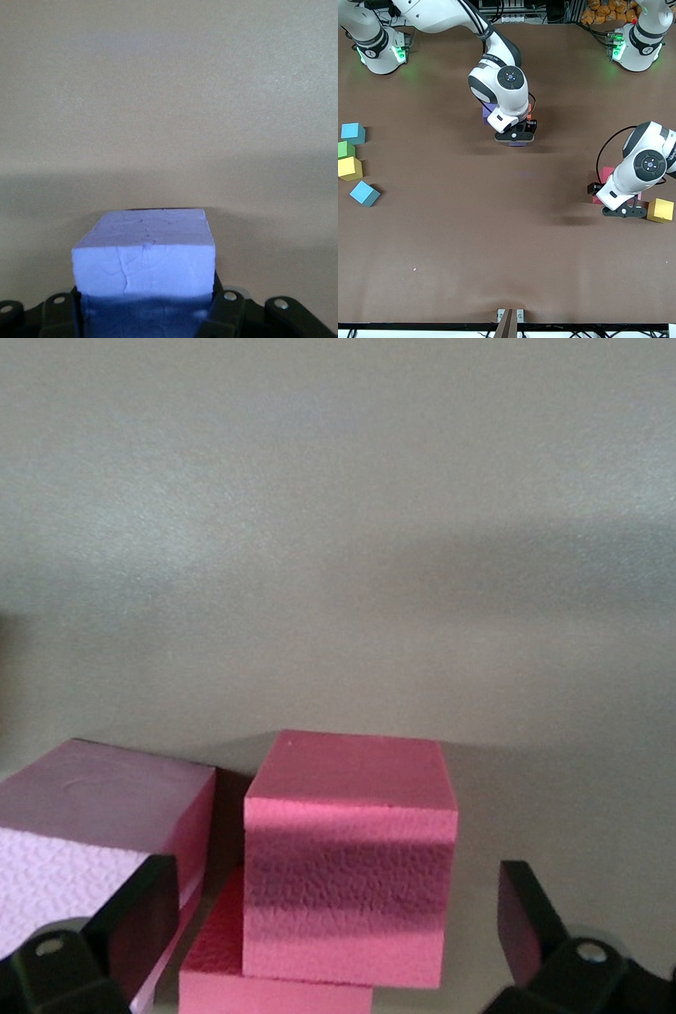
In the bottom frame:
how much to move the arm left or right and up or down so it lines up with the paler pink block at x=75, y=859
In its own frame, the gripper should go toward the paler pink block at x=75, y=859 by 74 millimeters left and 13 millimeters up.

